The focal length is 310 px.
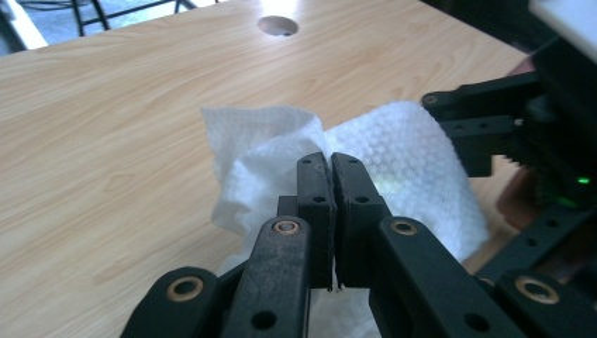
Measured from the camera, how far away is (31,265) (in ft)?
0.564

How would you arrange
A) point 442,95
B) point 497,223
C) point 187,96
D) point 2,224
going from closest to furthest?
point 442,95 → point 2,224 → point 497,223 → point 187,96

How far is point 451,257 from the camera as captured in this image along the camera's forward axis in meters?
0.061

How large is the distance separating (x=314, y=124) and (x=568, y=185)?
98 mm

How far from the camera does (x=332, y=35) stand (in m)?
0.375

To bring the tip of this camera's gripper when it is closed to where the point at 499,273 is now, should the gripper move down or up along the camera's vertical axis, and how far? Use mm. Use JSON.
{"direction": "down", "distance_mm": 31}

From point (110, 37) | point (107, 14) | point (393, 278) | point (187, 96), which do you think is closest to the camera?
point (393, 278)

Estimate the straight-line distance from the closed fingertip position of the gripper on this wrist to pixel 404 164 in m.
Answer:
0.034

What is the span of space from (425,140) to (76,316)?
0.194 m

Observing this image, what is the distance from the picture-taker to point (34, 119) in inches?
9.33

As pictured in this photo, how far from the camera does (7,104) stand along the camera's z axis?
0.242 m

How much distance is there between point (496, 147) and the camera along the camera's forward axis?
0.143 meters

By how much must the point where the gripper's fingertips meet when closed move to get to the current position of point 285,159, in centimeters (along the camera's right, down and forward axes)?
(-1.5, -1.1, 1.3)

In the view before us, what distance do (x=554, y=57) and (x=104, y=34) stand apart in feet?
1.234

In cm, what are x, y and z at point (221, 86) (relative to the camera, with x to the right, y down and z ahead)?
(-7.3, -7.8, 28.9)

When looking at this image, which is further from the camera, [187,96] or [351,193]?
[187,96]

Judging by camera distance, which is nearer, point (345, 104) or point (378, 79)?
point (345, 104)

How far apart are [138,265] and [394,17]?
433mm

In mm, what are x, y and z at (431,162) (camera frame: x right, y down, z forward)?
(53, -3, 122)

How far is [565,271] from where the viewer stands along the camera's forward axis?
110mm

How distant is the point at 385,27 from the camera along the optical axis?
0.406 meters

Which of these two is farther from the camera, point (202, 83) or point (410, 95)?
point (410, 95)

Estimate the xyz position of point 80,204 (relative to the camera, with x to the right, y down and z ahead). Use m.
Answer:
(-0.142, 0.023, 0.198)

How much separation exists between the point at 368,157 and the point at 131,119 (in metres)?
0.212

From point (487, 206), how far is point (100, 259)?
10.77 inches

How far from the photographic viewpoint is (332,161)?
0.110 m

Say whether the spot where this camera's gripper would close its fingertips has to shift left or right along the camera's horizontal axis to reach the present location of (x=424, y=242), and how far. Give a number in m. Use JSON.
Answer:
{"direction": "right", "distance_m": 0.017}
